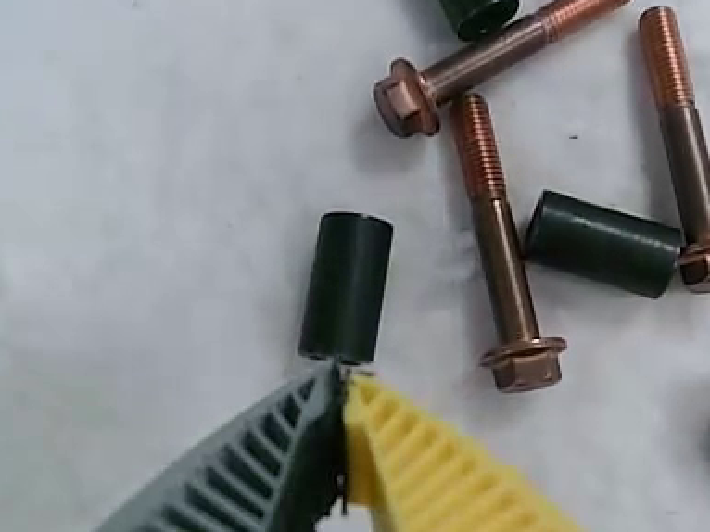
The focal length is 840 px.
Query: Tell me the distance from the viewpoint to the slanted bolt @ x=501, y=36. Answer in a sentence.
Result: Measured from the camera, the slanted bolt @ x=501, y=36 is 20.9 cm away.
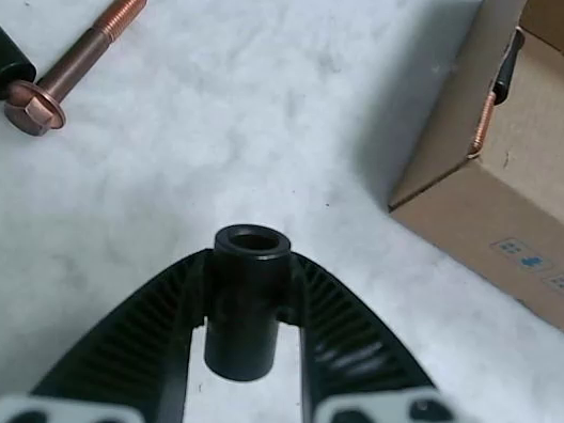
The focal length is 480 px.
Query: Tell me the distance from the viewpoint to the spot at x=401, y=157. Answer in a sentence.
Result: Measured from the camera, the spot at x=401, y=157 is 20.6 cm away.
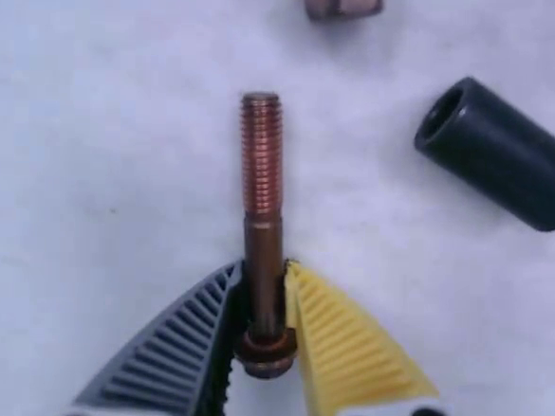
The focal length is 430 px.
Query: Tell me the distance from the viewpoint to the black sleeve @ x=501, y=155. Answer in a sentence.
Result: Measured from the camera, the black sleeve @ x=501, y=155 is 8.4 cm away.
